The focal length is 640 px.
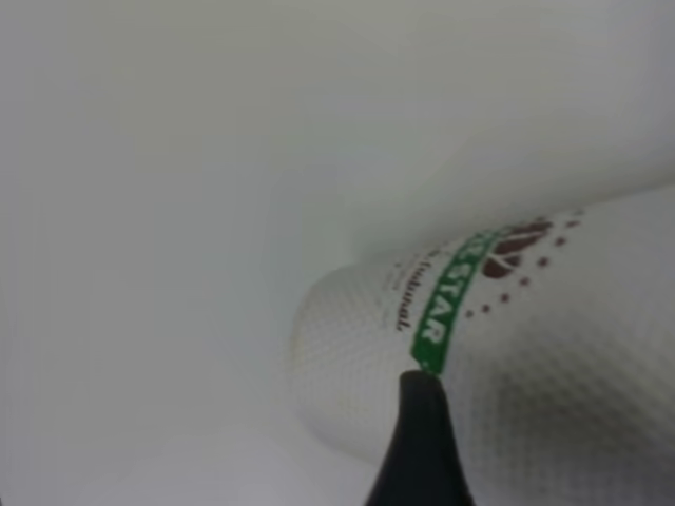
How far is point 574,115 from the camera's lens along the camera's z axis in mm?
201

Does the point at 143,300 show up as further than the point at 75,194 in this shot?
No

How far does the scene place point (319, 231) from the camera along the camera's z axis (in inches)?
10.51

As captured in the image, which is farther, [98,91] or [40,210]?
[40,210]

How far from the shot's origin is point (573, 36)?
0.654 feet

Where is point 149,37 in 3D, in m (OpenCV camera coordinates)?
(-0.095, -0.108, 0.316)

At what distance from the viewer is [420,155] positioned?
23.5cm

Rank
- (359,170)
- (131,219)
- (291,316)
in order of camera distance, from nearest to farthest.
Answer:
(359,170) < (291,316) < (131,219)

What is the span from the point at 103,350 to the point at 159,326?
54 mm

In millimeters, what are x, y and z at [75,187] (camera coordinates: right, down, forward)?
(-151, -41, 365)

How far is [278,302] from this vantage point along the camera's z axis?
0.285m

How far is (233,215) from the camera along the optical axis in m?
0.295

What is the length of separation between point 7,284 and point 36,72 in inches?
5.49

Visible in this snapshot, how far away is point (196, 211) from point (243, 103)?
0.191 ft

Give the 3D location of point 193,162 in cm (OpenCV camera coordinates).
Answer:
(-7.2, -4.6, 30.7)

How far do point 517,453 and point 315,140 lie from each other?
0.543 ft

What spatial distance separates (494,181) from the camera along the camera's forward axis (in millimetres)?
219

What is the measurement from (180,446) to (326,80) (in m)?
0.201

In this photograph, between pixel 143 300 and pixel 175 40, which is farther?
pixel 143 300

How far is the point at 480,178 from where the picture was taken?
0.222 metres

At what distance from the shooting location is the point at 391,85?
23.9 centimetres

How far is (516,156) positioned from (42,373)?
0.333 meters

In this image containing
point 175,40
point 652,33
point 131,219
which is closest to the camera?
point 652,33
